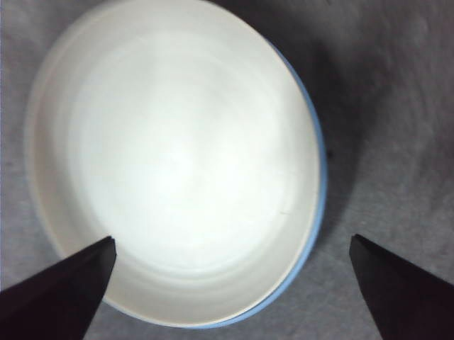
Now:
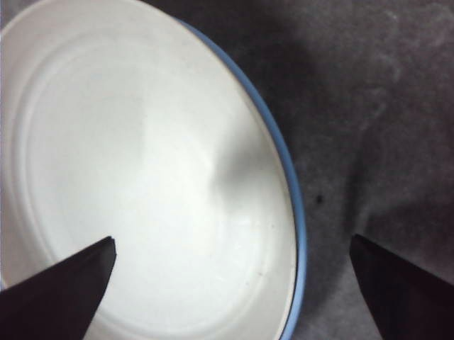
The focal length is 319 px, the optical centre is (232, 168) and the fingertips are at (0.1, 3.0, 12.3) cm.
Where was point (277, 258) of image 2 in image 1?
[299, 197]
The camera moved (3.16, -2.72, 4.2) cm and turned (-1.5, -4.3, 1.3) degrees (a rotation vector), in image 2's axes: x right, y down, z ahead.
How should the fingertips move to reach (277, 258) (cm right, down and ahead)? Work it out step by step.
Same point in image 1: (299, 197)
Lens distortion: small
Corrected for the turn = (299, 197) rotated by (1.5, 4.3, -1.3) degrees = (325, 187)
Parallax in y = 187 - 258 = -71 px
Pixels from centre = 187 - 168 = 19 px
Depth = (focal length * move down - pixels from centre * move ahead) / parallax = (319 * (-2.72) - 19 * 4.2) / (-71) = (-867.68 - 79.8) / (-71) = -947.48 / (-71) = 13.3 cm
Right of the camera = (x - centre x) * depth / focal length = (277 - 232) * 13.3 / 319 = 1.9 cm
Down from the camera = (y - centre y) * depth / focal length = (258 - 168) * 13.3 / 319 = 3.8 cm
From the fingertips = (right, down, depth) - fingertips = (1.9, 3.8, 13.3) - (0.1, 3.0, 12.3) = (1.8, 0.8, 1.0) cm
Between the fingers? maybe
